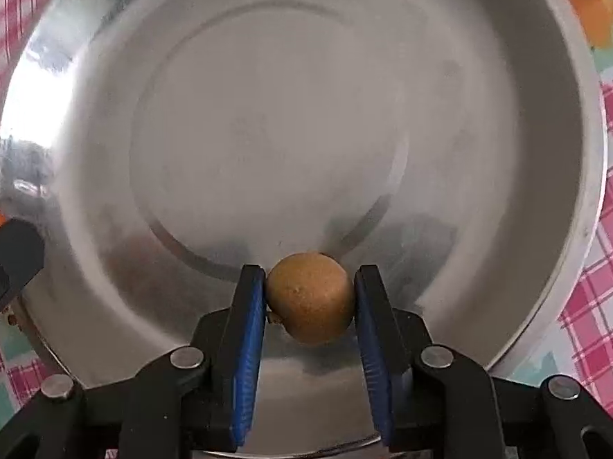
the brown round fruit at pixel (308,291) breadth - 22 millimetres
distance the silver plate at pixel (300,54) to the brown round fruit at pixel (308,291) - 96 millimetres
which nearer the brown round fruit at pixel (308,291) or the silver plate - the brown round fruit
